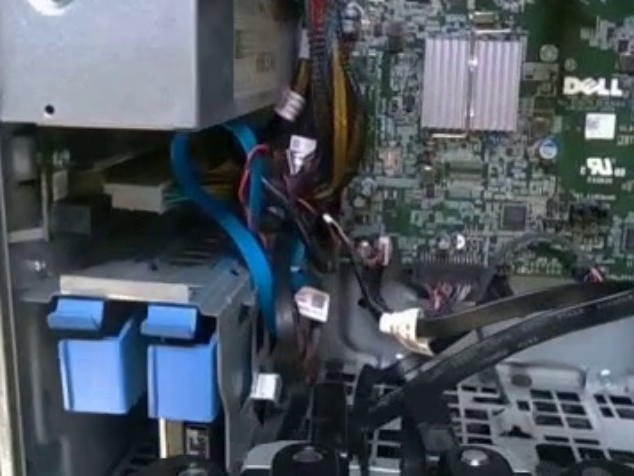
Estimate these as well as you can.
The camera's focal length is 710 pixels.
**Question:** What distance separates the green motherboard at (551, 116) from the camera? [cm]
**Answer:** 32.1 cm

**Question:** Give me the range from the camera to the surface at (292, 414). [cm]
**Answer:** 29.8 cm

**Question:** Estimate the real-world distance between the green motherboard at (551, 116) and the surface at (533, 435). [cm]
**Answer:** 14.5 cm

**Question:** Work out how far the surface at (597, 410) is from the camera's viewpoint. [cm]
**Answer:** 34.3 cm

